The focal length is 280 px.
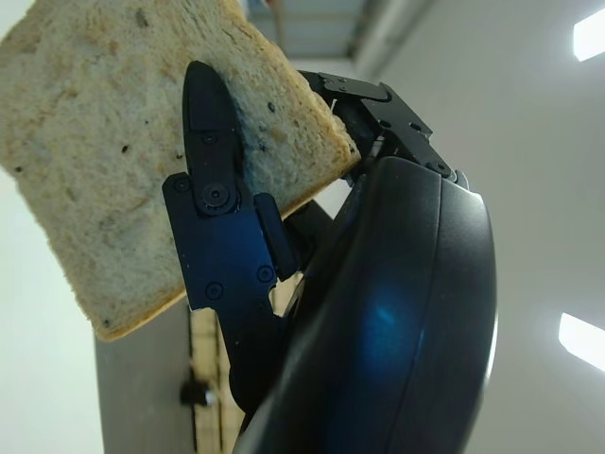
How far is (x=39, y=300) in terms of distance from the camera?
1.439 feet

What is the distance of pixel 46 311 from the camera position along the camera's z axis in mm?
453
